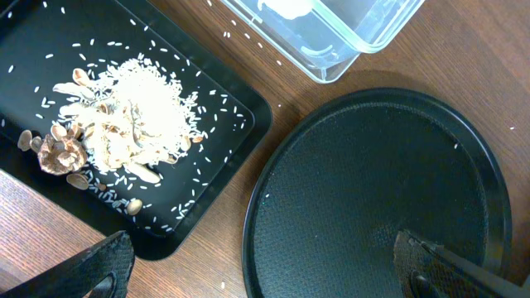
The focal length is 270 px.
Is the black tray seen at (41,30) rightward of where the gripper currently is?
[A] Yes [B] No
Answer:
B
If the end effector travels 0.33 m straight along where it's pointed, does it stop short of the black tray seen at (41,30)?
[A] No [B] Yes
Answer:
A
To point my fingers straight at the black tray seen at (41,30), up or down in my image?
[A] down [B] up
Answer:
B
